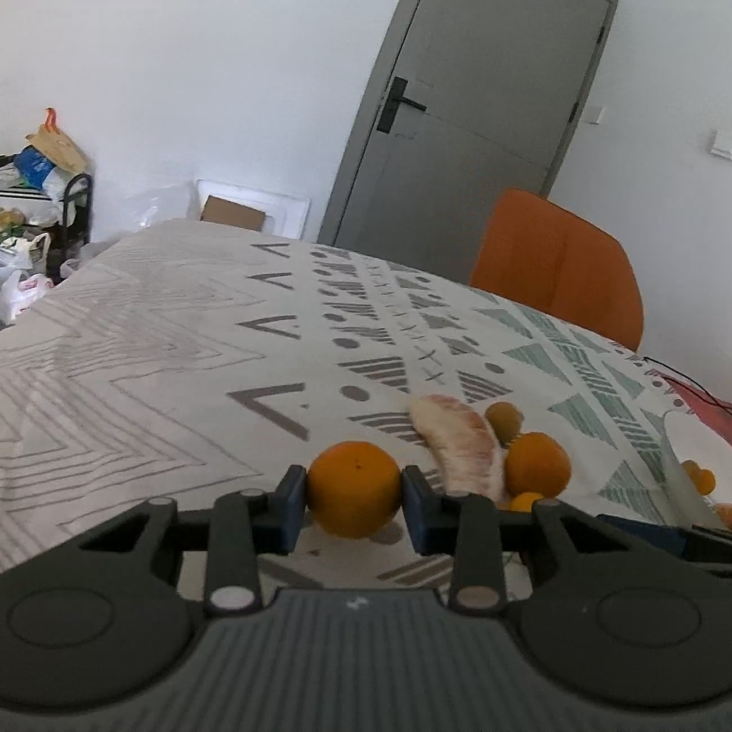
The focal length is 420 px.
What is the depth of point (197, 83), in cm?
122.6
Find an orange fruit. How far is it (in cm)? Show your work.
Location: (355, 478)
Opposite edges: (354, 442), (354, 538)
Apparent size = 538 − 442 = 96 px
Real size ≈ 3.3 cm
Distance = focal length × real size / apparent size = 420 × 3.3 / 96 = 14.4 cm
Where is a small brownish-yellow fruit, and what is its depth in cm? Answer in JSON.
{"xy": [505, 420], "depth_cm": 25.7}
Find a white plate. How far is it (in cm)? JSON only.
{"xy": [693, 441], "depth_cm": 32.2}
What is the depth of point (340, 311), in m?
0.343
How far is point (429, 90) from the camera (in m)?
1.332
